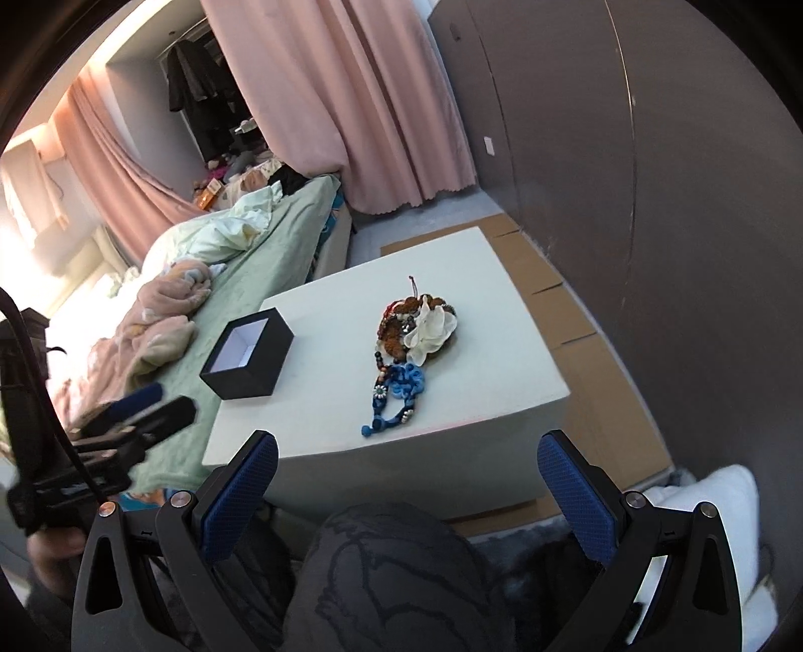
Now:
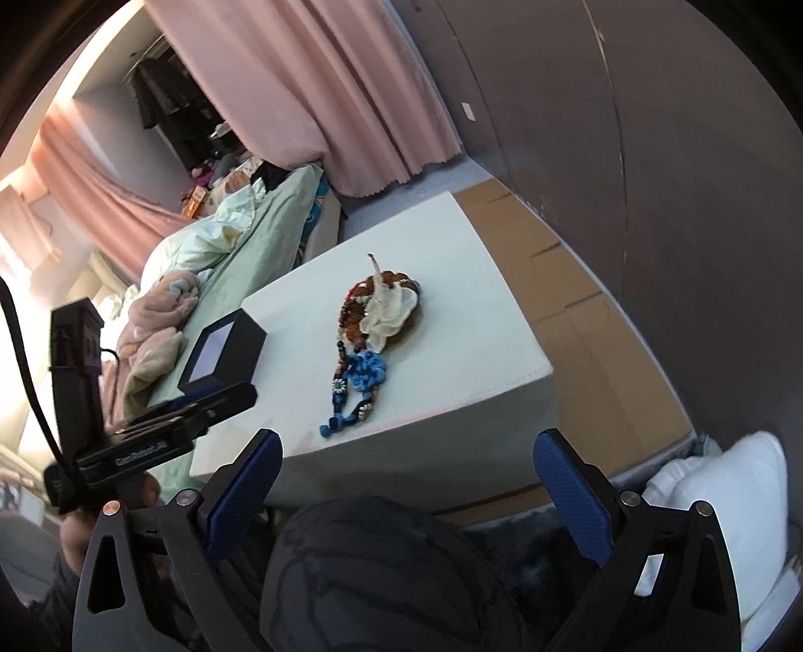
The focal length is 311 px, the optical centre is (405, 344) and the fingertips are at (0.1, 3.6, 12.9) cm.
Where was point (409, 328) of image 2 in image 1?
[445, 347]
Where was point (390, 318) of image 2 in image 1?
[433, 337]
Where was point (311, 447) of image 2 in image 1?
[350, 445]
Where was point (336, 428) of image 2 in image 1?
[378, 428]
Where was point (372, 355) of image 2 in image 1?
[413, 367]
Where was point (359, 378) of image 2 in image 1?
[399, 386]
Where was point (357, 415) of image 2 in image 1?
[400, 419]
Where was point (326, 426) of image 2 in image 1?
[368, 427]
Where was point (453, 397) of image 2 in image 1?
[489, 409]
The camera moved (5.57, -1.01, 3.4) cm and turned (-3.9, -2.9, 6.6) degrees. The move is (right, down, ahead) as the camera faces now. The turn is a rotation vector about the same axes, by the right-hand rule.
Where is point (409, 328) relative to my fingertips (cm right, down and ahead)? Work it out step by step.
Match in image 1: (445, 347)
Lens distortion: small
With the camera's turn undone = (445, 347) rotated by (3.9, 2.9, -6.6) degrees = (460, 320)
Parallax in x = 460 - 409 = 51 px
Pixels from centre = 460 - 405 = 55 px
Depth = (focal length · move right - pixels from centre · move ahead) / parallax = (311 · 5.57 - 55 · 3.4) / 51 = (1732.27 - 187) / 51 = 1545.27 / 51 = 30.3 cm
Right of the camera = (x - centre x) · depth / focal length = (409 - 405) · 30.3 / 311 = 0.4 cm
Down from the camera = (y - centre y) · depth / focal length = (328 - 344) · 30.3 / 311 = -1.6 cm
From the fingertips = (right, down, depth) - fingertips = (0.4, -1.6, 30.3) - (0.1, 3.6, 12.9) = (0.3, -5.2, 17.4) cm
Between the fingers? no
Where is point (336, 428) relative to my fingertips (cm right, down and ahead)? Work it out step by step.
Match in image 1: (378, 428)
Lens distortion: small
With the camera's turn undone = (378, 428) rotated by (3.9, 2.9, -6.6) degrees = (403, 407)
Parallax in x = 403 - 336 = 67 px
Pixels from centre = 403 - 405 = -2 px
Depth = (focal length · move right - pixels from centre · move ahead) / parallax = (311 · 5.57 - (-2) · 3.4) / 67 = (1732.27 - (-6.8)) / 67 = 1739.07 / 67 = 26.0 cm
Right of the camera ≈ -6.1 cm
Down from the camera ≈ 7.3 cm
From the fingertips = (right, down, depth) - fingertips = (-6.1, 7.3, 26.0) - (0.1, 3.6, 12.9) = (-6.2, 3.7, 13.1) cm
Between the fingers? no
